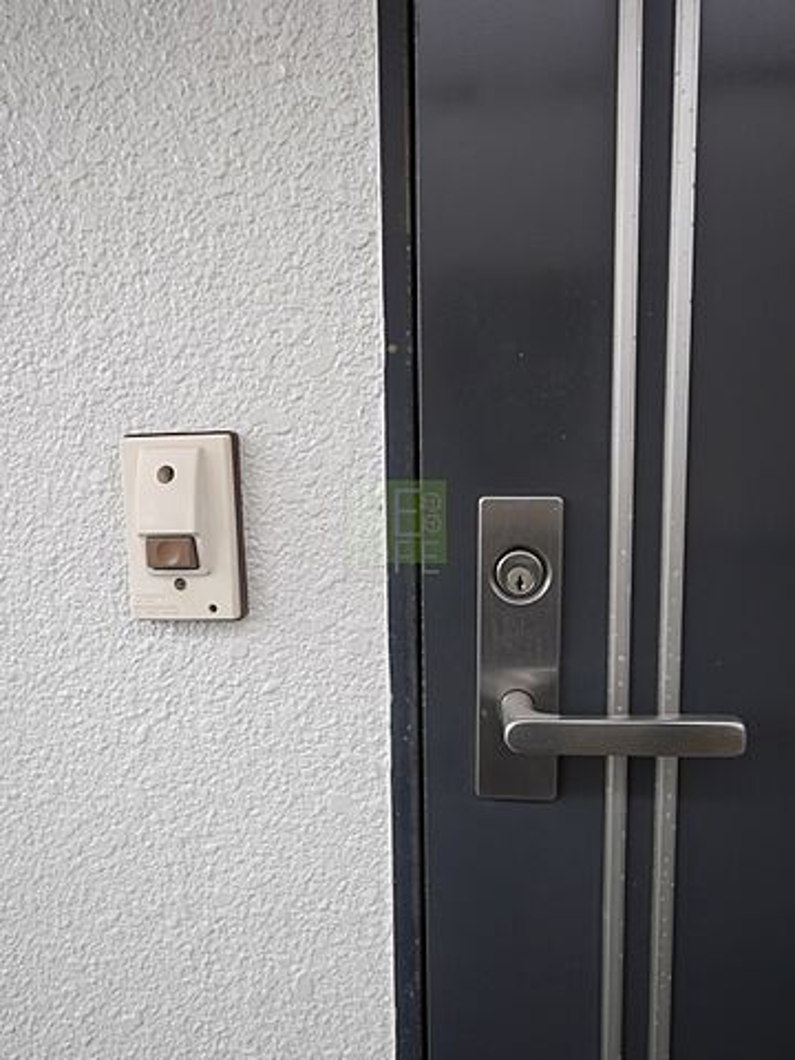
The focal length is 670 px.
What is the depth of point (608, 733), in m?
0.382
